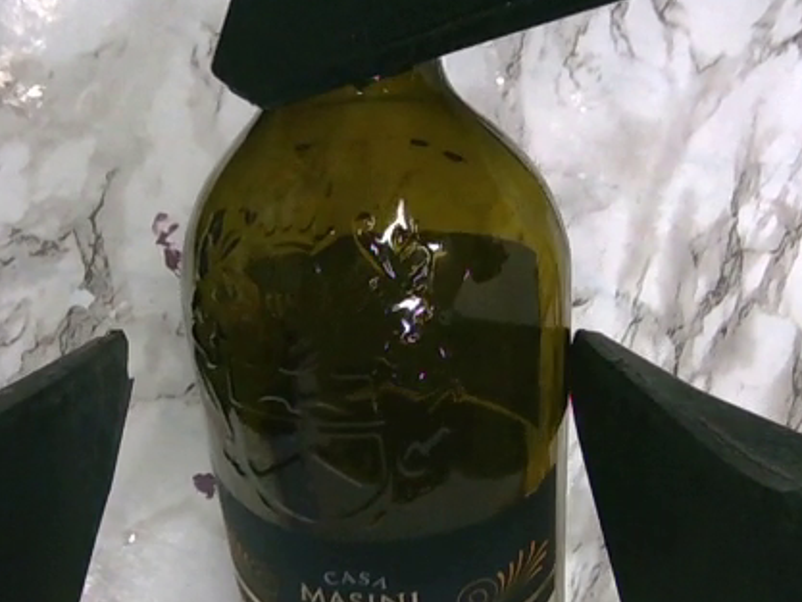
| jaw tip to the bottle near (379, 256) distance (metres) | 0.042 |
